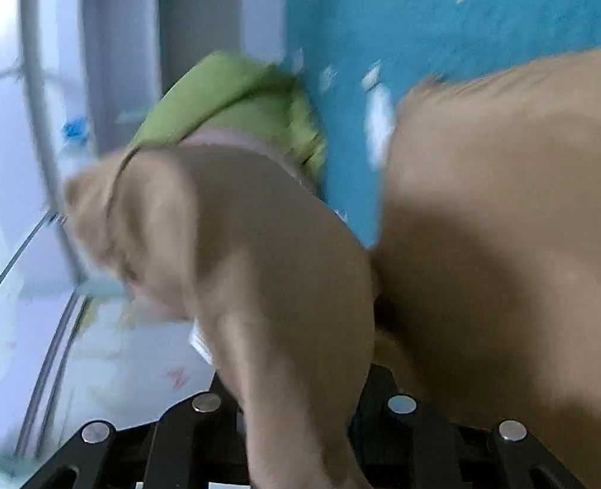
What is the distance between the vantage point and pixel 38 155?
1.062m

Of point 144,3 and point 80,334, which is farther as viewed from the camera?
point 80,334

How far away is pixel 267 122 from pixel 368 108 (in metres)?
0.361

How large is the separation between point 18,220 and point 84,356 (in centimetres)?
63.3

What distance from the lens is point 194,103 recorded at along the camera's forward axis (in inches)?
31.61

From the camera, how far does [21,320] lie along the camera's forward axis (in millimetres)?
1235

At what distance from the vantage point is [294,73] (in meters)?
0.952

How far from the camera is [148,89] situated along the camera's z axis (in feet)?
3.340

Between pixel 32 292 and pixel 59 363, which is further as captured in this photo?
pixel 32 292

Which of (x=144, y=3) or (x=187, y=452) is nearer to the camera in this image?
(x=187, y=452)

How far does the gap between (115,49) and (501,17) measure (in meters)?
1.138

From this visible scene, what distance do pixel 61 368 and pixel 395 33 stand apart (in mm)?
1403

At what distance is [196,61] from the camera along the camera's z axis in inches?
40.44

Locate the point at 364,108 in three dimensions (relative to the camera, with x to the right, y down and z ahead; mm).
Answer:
(86, -185, 466)

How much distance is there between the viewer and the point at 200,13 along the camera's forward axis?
3.090ft

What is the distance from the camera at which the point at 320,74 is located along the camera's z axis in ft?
2.237

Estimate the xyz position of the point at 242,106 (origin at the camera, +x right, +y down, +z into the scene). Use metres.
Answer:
(-0.129, -0.304, 0.759)
